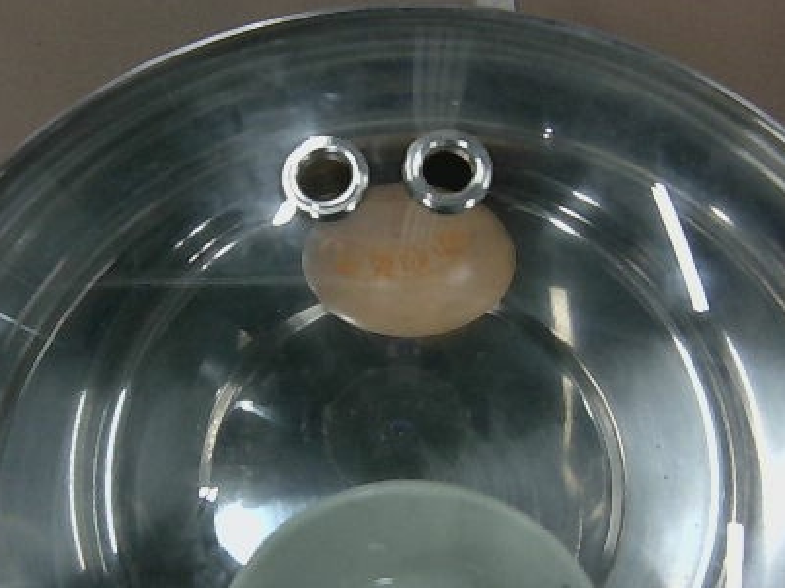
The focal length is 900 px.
Prompt: After the wrist spins the camera half a turn around its viewing axis, where would the lid be relative to the brown egg @ (408, 271): left or right?
Response: left

Prompt: If a person looks straight into the lens, is the brown egg @ (408, 271) on their left side relative to the lid?
Response: no

